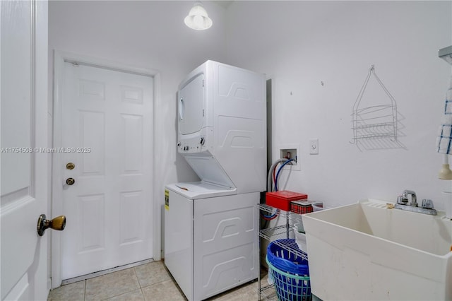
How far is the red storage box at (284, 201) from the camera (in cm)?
167.8
